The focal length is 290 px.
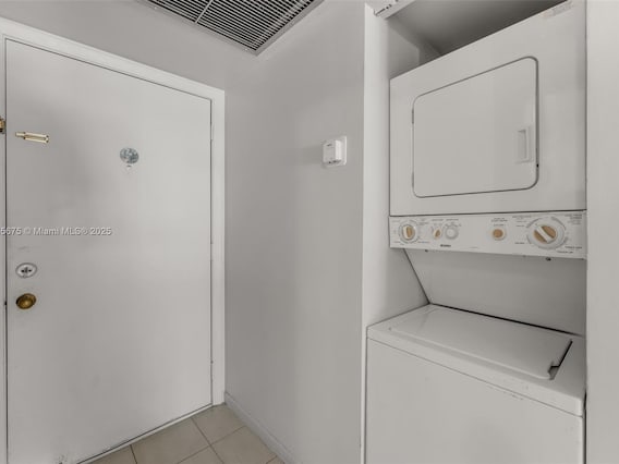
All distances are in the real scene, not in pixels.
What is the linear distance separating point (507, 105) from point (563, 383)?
92 cm

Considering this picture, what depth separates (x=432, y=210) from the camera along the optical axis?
4.07 ft

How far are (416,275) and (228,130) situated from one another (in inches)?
67.1

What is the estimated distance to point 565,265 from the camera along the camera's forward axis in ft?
3.53

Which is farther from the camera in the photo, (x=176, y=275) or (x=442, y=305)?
(x=176, y=275)

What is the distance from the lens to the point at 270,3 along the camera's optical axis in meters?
1.34

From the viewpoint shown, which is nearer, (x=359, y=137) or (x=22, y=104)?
(x=359, y=137)

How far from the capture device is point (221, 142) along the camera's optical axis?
89.3 inches

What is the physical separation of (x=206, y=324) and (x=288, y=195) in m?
1.24

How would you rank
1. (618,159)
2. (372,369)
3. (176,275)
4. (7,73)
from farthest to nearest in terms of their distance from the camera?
(176,275)
(7,73)
(372,369)
(618,159)

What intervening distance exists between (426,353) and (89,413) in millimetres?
1951

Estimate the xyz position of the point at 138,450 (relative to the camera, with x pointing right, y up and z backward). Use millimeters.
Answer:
(-1051, -1352, -1853)

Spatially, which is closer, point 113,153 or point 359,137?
point 359,137

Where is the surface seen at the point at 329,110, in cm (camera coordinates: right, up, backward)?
(10, 59, -142)

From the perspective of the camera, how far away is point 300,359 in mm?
1610

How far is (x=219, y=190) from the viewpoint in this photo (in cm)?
227

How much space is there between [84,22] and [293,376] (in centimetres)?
214

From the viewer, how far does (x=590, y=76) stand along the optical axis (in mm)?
759

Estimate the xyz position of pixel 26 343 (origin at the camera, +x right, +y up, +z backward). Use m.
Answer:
(-1.47, -0.58, -1.59)

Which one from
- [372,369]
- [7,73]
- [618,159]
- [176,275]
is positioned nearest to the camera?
[618,159]

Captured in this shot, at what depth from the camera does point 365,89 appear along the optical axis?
4.15 ft

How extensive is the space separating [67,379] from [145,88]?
1788mm

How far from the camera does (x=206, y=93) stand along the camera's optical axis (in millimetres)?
2184
